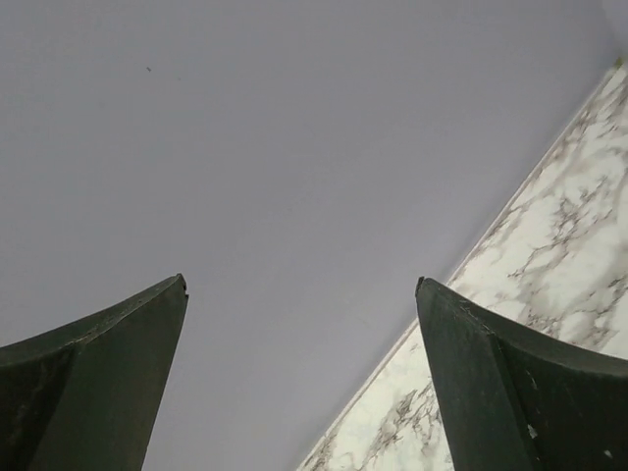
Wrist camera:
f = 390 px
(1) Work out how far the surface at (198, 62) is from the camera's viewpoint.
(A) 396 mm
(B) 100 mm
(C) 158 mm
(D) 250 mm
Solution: (A) 396 mm
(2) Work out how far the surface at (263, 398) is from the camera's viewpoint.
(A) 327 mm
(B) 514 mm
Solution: (B) 514 mm
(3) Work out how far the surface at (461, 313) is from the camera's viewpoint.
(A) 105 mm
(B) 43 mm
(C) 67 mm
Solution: (A) 105 mm
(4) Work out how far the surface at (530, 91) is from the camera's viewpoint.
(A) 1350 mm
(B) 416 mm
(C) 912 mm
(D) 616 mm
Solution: (D) 616 mm
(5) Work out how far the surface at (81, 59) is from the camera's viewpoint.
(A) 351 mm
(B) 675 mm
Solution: (A) 351 mm
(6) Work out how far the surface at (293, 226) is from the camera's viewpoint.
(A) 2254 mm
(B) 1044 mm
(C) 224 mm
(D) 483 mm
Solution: (D) 483 mm
